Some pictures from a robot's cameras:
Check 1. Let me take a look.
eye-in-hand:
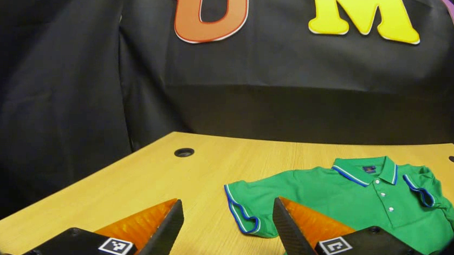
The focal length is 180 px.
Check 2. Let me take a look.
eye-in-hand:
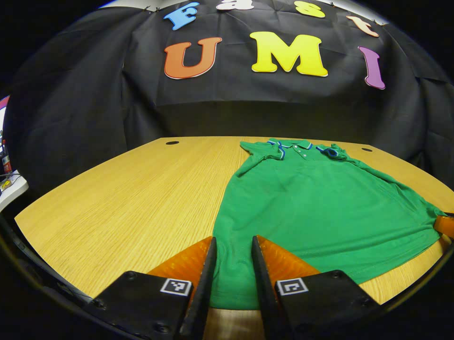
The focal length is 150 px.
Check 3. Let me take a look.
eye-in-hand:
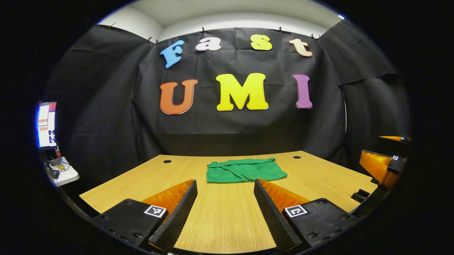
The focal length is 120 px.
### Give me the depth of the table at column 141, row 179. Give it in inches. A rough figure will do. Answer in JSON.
{"result_in": 13}

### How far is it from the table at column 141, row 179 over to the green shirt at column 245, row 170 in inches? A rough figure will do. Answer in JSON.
{"result_in": 18}

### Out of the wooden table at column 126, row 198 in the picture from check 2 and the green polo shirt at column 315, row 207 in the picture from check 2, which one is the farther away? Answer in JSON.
{"result": "wooden table"}

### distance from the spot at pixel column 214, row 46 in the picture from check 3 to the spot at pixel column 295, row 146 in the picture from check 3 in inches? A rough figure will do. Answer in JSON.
{"result_in": 43}

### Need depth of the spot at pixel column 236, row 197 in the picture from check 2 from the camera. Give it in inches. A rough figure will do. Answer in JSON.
{"result_in": 8}

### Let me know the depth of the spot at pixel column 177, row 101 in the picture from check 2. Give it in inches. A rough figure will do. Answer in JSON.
{"result_in": 23}

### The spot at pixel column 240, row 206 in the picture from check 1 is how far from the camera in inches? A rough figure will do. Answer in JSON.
{"result_in": 9}

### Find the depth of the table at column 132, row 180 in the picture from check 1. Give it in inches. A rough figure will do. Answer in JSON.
{"result_in": 13}

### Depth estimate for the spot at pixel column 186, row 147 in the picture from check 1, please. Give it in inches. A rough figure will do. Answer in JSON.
{"result_in": 19}

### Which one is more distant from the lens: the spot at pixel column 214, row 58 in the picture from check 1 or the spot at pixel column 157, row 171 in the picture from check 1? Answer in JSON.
{"result": "spot at pixel column 214, row 58 in the picture from check 1"}

